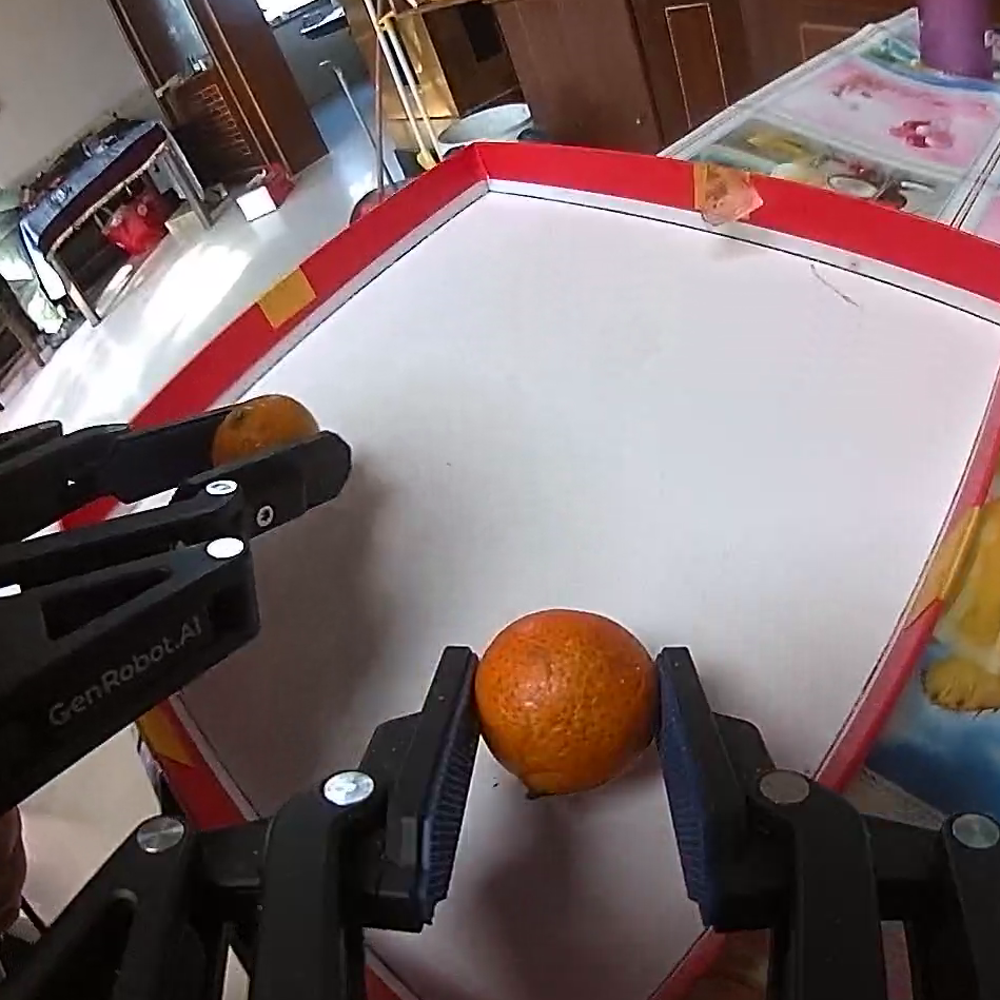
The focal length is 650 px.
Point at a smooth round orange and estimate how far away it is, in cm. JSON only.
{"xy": [564, 685], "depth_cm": 10.2}
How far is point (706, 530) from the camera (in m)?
0.157
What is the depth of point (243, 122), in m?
2.793
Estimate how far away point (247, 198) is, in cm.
268.4
